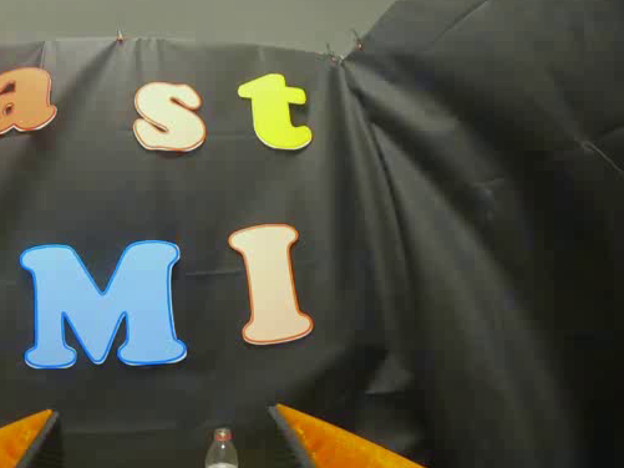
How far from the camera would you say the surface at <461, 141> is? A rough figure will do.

866 millimeters.

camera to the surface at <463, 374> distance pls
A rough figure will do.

763 millimeters.

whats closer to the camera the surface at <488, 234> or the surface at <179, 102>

The surface at <488, 234>.

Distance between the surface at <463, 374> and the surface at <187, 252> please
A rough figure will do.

680 millimeters.

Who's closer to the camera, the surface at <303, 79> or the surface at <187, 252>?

The surface at <187, 252>.

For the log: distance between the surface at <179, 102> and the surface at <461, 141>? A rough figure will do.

706 millimeters.

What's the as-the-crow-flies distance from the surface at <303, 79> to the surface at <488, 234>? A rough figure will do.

736 millimeters.

